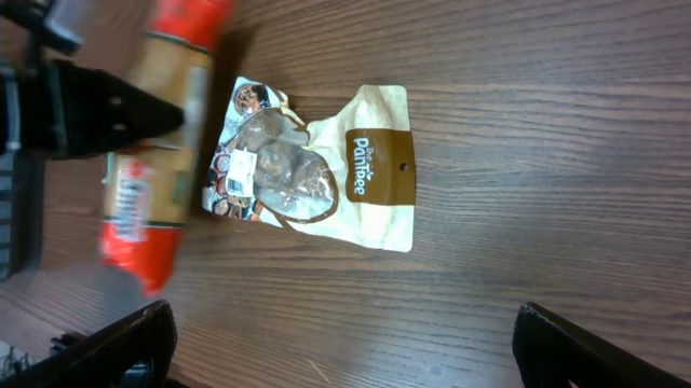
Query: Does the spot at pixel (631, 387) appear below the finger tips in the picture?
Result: Yes.
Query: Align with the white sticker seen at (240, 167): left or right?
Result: The answer is left.
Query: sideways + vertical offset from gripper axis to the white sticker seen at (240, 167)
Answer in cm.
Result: The alignment correction needed for the white sticker seen at (240, 167) in the tool frame is 10.7 centimeters left and 5.6 centimeters down.
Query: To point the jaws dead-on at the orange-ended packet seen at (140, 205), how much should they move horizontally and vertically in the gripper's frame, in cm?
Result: Move the gripper 19.6 centimeters left and 8.0 centimeters down.
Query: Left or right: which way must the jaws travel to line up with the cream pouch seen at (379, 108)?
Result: Confirmed: right.
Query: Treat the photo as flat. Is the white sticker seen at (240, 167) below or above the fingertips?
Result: The white sticker seen at (240, 167) appears above the fingertips in the photo.
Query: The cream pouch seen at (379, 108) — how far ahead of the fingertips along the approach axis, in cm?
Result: 24.8 centimeters more.
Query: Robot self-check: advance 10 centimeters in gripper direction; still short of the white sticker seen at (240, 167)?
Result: yes
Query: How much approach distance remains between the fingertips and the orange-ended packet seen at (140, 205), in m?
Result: Roughly 0.227 meters.
